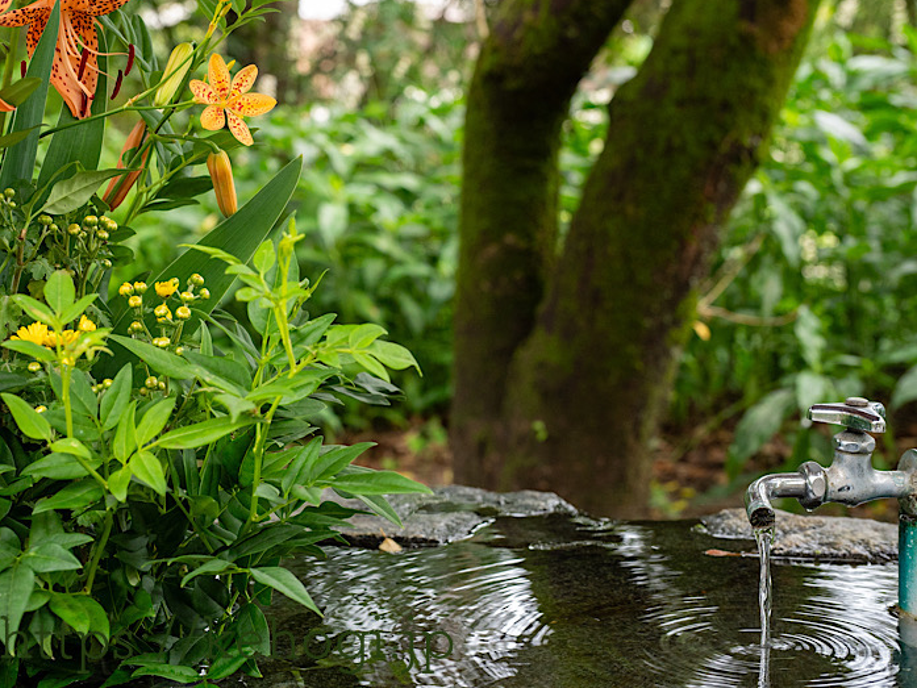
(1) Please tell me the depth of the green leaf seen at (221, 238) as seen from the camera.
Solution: Roughly 117.2 centimetres from the viewpoint.
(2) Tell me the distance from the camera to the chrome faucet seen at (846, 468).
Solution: It's roughly 121.8 centimetres from the lens.
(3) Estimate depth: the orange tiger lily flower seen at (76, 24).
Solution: Maybe 111.8 centimetres.
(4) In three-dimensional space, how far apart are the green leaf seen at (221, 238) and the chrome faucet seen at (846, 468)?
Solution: About 46.2 centimetres, straight-line.
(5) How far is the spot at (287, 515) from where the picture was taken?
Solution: That's 107.1 centimetres.
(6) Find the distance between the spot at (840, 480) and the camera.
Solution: Roughly 121.6 centimetres from the viewpoint.
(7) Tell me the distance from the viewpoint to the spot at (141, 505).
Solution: That's 108.1 centimetres.
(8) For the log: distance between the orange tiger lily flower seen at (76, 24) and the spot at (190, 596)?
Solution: ~37.5 centimetres
